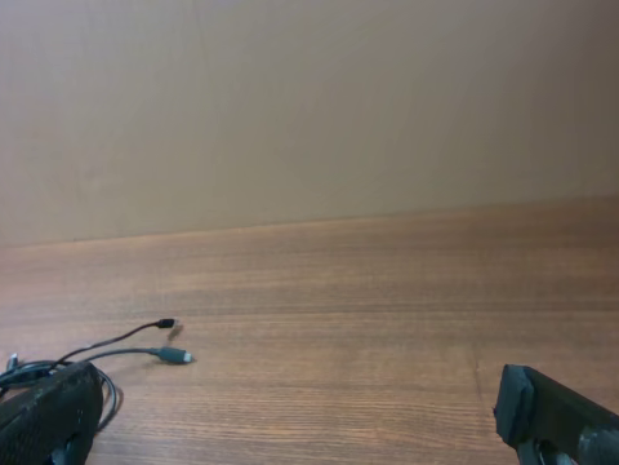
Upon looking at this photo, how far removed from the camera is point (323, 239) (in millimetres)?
584

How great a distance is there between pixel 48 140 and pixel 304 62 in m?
0.42

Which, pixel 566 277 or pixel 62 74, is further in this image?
pixel 62 74

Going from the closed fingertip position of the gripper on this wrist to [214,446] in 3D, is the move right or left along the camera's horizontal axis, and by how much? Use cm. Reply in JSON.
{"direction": "left", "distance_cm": 6.8}

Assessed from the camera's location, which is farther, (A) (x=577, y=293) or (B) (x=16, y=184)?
(B) (x=16, y=184)

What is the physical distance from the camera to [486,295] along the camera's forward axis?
1.363ft

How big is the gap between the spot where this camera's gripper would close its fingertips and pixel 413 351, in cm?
28.8

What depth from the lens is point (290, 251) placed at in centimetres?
56.6

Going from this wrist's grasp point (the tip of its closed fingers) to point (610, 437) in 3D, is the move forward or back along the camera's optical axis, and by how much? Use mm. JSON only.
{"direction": "back", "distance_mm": 30}

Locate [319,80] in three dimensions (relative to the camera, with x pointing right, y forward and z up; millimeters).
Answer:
(13, 550, 200)

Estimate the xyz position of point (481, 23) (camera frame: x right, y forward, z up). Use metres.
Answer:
(0.205, 0.494, 0.248)

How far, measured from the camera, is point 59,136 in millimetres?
641

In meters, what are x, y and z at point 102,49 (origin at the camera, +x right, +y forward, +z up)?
(-0.286, 0.570, 0.252)

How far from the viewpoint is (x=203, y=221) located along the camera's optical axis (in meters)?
0.68

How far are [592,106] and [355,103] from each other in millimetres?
295

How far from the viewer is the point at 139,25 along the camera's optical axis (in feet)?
1.80

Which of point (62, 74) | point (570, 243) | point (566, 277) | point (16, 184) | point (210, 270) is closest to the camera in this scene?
point (566, 277)

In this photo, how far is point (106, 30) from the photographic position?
21.95 inches

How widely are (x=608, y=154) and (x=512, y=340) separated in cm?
34.7

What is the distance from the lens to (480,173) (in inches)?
22.75

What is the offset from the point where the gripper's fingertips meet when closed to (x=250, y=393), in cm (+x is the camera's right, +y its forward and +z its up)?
(-4.8, 25.0, -9.8)

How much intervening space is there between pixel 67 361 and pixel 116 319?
69 millimetres

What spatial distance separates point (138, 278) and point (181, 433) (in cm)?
29.4

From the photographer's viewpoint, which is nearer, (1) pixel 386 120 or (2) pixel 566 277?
(2) pixel 566 277

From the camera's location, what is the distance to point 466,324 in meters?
0.38

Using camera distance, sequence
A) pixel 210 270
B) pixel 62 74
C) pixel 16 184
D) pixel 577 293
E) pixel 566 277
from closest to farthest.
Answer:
pixel 577 293 < pixel 566 277 < pixel 210 270 < pixel 62 74 < pixel 16 184

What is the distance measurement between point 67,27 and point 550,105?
25.42 inches
